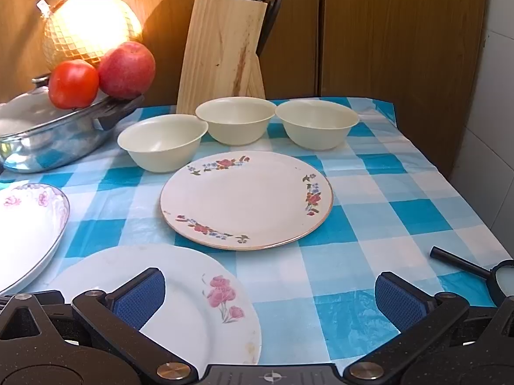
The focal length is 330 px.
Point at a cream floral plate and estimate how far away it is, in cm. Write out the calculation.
Pixel: (247, 201)
Edge pixels: (159, 200), (333, 200)
Size in the image = 333 − 159 = 174 px
Physical size ≈ 17.1 cm
Depth = focal length × physical size / size in the image = 330 × 17.1 / 174 = 32.4 cm
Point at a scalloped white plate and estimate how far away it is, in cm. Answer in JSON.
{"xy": [186, 297], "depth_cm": 22.7}
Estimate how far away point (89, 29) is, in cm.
35.7
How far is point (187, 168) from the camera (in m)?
0.367
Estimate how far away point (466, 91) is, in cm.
61.4
